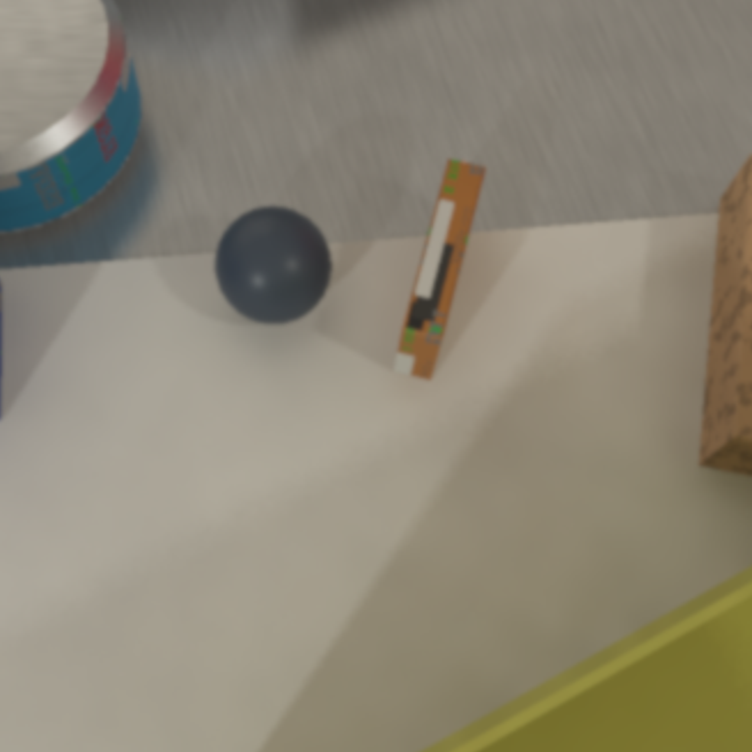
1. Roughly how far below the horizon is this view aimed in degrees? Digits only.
66
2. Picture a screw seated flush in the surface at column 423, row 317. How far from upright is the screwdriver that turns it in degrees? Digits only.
1
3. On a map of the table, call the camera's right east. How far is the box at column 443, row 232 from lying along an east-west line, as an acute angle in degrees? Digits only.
76
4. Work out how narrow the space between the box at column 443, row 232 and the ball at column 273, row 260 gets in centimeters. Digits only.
2.3
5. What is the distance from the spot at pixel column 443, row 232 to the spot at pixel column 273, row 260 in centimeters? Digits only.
4.6
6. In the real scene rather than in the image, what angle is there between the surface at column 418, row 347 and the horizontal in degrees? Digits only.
89
